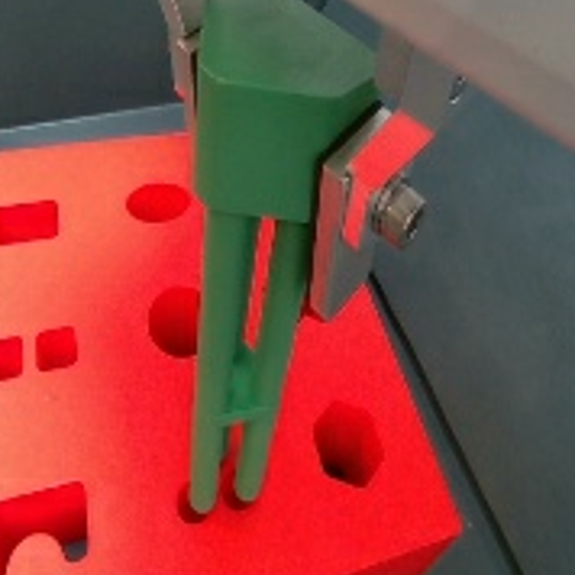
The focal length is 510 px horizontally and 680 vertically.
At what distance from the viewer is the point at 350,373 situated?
10.38 inches

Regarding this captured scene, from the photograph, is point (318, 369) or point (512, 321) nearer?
point (318, 369)

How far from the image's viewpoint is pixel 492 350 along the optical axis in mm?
307

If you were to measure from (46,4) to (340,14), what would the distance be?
235 mm

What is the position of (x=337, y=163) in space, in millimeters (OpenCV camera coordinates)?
(11, -21, 115)

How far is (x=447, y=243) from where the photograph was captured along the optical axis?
0.339 meters

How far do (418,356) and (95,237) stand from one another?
0.208 metres

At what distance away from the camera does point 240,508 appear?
0.218m

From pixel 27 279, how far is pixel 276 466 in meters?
0.148

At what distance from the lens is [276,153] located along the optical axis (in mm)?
119

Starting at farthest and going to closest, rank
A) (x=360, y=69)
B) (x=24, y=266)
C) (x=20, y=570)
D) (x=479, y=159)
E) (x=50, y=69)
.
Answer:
(x=50, y=69) > (x=479, y=159) > (x=24, y=266) > (x=20, y=570) > (x=360, y=69)

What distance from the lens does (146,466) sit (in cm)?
21.6

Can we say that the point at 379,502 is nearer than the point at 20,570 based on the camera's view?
No

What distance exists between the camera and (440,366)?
12.70 inches

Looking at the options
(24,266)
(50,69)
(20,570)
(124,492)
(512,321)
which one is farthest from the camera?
(50,69)

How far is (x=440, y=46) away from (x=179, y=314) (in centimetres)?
23.1

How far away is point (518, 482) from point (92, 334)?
0.777 feet

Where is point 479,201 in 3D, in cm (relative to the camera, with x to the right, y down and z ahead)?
(12.2, -4.1, 33.2)

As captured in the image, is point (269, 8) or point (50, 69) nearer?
point (269, 8)

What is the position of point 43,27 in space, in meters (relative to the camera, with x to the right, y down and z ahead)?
(-0.179, -0.143, 0.364)

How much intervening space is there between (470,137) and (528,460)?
0.159m

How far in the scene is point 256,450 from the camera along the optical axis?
0.620 feet

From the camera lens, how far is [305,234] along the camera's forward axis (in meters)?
0.138
